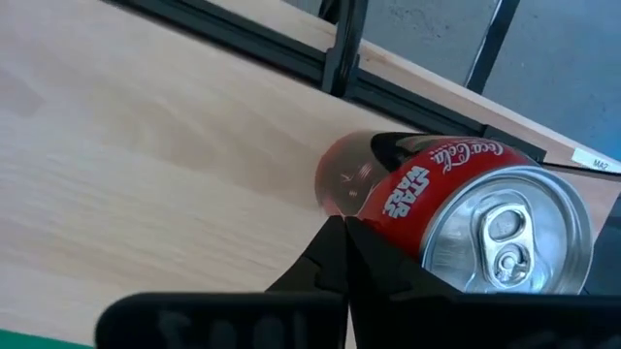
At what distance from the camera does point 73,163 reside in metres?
0.172

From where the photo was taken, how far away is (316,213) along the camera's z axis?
0.199 metres

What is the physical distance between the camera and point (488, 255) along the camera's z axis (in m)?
0.100

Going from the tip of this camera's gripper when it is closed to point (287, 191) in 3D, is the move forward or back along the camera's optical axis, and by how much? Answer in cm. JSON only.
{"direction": "forward", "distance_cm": 8.6}

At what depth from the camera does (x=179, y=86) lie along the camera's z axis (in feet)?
0.574

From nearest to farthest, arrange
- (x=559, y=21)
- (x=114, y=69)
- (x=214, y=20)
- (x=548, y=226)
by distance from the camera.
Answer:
(x=548, y=226), (x=114, y=69), (x=214, y=20), (x=559, y=21)

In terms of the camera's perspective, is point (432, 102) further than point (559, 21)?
No

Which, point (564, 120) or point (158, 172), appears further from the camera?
point (564, 120)

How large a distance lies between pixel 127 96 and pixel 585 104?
5.083ft

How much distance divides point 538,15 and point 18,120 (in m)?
1.438

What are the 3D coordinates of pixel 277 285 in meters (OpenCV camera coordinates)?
(-0.007, 0.022, 0.062)

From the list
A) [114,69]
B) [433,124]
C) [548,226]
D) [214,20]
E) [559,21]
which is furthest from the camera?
[559,21]

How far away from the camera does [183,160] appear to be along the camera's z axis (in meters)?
0.183

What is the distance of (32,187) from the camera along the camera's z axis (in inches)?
6.72

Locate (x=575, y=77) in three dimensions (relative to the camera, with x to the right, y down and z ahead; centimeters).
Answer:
(98.2, -37.3, 116.7)

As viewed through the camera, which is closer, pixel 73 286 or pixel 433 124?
pixel 73 286

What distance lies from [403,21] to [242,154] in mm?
1048

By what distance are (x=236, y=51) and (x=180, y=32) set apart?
0.034 metres

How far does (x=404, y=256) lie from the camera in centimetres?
7.5

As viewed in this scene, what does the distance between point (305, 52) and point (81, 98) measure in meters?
0.133

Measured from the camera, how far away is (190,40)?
0.171 meters

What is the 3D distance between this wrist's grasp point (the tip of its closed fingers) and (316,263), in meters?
0.040

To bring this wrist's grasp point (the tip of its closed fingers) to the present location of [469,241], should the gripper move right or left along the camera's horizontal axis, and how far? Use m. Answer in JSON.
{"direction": "right", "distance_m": 0.038}

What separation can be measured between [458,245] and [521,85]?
4.319ft

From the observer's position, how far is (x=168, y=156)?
18.1 centimetres

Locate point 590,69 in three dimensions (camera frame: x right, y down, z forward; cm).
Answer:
(103.7, -40.2, 116.8)

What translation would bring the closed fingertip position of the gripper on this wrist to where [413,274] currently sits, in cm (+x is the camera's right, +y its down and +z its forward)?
(1.1, 0.2, -4.3)
